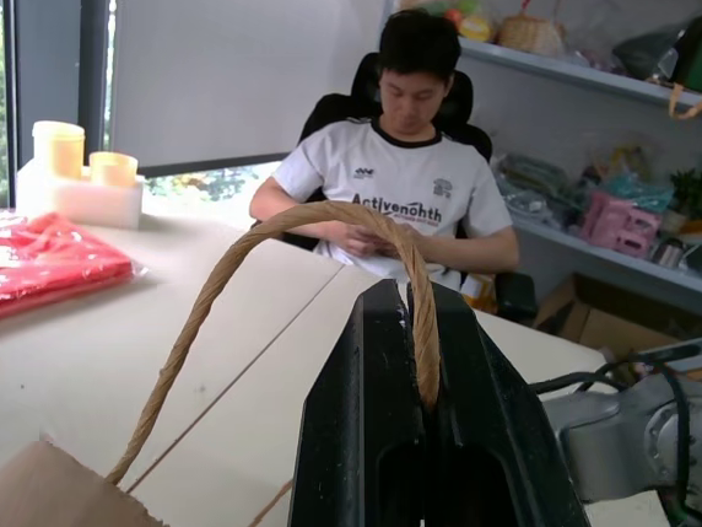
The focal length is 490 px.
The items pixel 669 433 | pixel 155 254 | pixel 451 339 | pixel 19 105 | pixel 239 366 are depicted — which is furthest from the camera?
pixel 19 105

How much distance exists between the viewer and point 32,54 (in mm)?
900

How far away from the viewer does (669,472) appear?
27.7 cm

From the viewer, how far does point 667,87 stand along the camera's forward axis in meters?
1.298

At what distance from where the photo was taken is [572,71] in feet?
4.413

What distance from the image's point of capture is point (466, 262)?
3.550 ft

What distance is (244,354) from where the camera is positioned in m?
0.467

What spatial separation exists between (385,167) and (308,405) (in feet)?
3.523

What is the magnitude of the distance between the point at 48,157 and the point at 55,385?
354mm

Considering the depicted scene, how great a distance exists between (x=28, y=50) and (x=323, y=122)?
617 millimetres

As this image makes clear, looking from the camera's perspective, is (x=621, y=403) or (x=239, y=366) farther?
(x=239, y=366)

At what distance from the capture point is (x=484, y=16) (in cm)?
137.5

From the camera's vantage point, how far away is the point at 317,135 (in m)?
1.170

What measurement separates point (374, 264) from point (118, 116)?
1.951 ft

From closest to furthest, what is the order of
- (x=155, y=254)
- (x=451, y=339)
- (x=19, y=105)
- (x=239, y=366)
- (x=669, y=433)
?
(x=451, y=339)
(x=669, y=433)
(x=239, y=366)
(x=155, y=254)
(x=19, y=105)

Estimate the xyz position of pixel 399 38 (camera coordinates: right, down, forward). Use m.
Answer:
(0.095, -0.443, 0.951)

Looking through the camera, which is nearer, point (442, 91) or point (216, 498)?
point (216, 498)

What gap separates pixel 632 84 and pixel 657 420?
51.90 inches

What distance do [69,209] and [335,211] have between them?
24.94 inches

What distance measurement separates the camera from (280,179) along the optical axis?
1.152 meters

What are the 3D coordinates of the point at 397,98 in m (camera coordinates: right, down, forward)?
(0.098, -0.351, 1.032)

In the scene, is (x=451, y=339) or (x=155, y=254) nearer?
(x=451, y=339)

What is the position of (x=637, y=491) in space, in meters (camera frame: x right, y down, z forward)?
(0.171, 0.137, 0.285)
